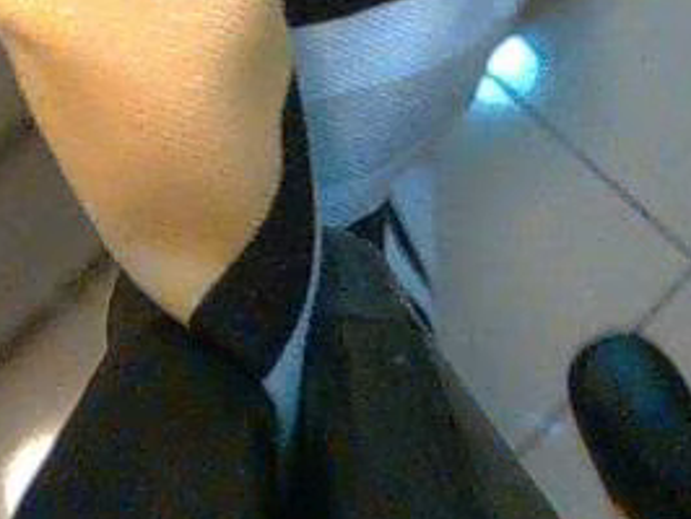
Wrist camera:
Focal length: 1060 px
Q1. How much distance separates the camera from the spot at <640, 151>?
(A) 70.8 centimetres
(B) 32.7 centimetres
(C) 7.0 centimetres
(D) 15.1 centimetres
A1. (A) 70.8 centimetres

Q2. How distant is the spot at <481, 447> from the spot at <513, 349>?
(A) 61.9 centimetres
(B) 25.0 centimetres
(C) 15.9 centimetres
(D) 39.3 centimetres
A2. (A) 61.9 centimetres

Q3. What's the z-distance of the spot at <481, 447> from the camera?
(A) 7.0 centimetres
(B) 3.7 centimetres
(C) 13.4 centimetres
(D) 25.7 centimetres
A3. (A) 7.0 centimetres

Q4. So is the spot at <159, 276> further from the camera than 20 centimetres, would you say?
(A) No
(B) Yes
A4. (A) No

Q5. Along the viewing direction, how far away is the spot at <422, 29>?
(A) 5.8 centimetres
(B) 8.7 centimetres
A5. (B) 8.7 centimetres

